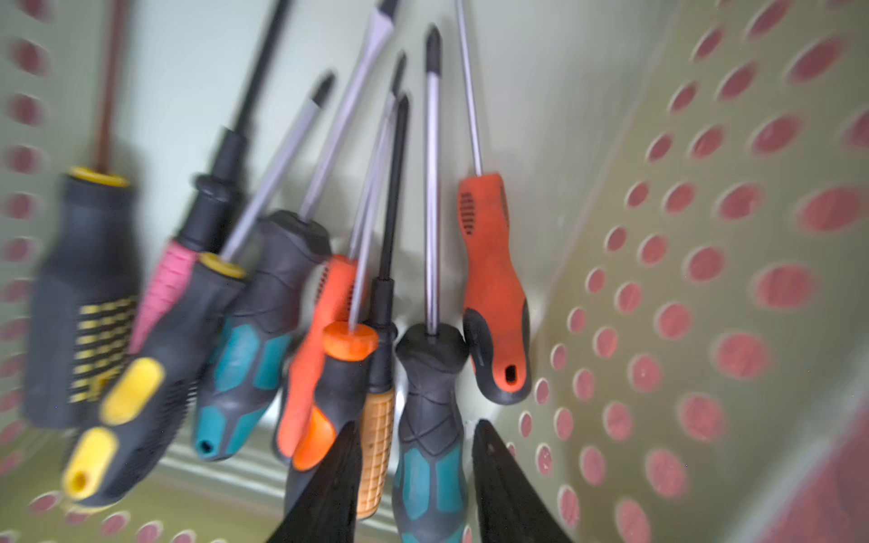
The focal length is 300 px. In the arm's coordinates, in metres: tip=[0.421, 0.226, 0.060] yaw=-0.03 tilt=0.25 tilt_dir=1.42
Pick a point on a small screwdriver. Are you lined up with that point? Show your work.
Small screwdriver: pixel (122, 444)
Going straight down, the gripper lands at: (422, 395)
Offset right in the picture ≈ -0.095 m
Offset up in the picture ≈ -0.001 m
Picture right, in the arm's axes = (cos(yaw), sin(yaw)) = (cos(-0.03), sin(-0.03)) = (1.000, -0.030)
Picture up, in the arm's axes = (-sin(yaw), cos(yaw)) = (0.030, 1.000)
Move = offset right × picture right + offset up × picture up = -0.095 × (1.000, -0.030) + (-0.001) × (0.030, 1.000) = (-0.095, 0.002) m
New position = tip + move = (0.421, 0.226) + (-0.095, 0.002) = (0.326, 0.228) m
Length of the move = √((-0.095)² + 0.002²) = 0.095 m
Lined up (within 0.02 m)? 0.095 ≥ 0.02, so no
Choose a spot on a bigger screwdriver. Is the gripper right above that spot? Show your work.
Bigger screwdriver: pixel (242, 376)
Going straight down, the gripper lands at: (422, 395)
Offset right in the picture ≈ -0.065 m
Offset up in the picture ≈ 0.010 m
Picture right, in the arm's axes = (cos(yaw), sin(yaw)) = (cos(-0.03), sin(-0.03)) = (1.000, -0.030)
Picture up, in the arm's axes = (-sin(yaw), cos(yaw)) = (0.030, 1.000)
Move = offset right × picture right + offset up × picture up = -0.065 × (1.000, -0.030) + 0.010 × (0.030, 1.000) = (-0.065, 0.012) m
New position = tip + move = (0.421, 0.226) + (-0.065, 0.012) = (0.356, 0.238) m
Length of the move = √((-0.065)² + 0.012²) = 0.066 m
Lined up (within 0.02 m)? 0.066 ≥ 0.02, so no
